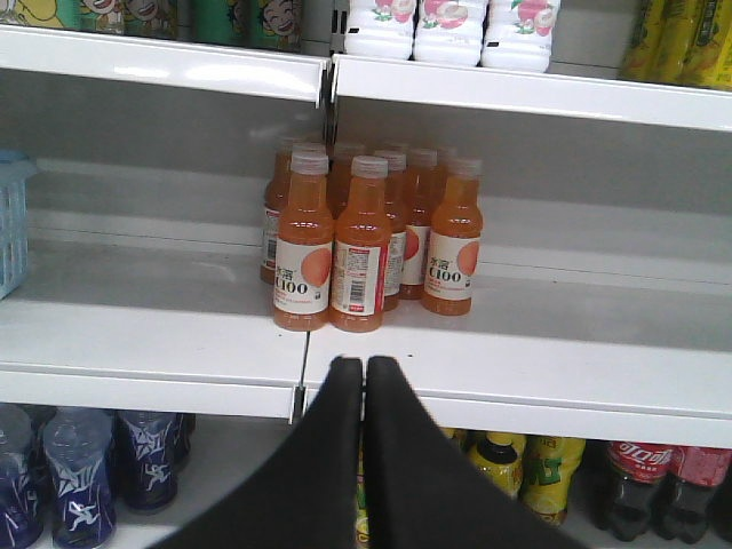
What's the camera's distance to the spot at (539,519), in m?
0.064 m
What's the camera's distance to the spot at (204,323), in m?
0.641 m
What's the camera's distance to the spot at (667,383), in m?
0.612 m
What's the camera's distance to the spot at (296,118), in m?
0.801 m
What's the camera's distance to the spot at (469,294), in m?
0.729 m
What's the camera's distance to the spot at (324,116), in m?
0.803 m
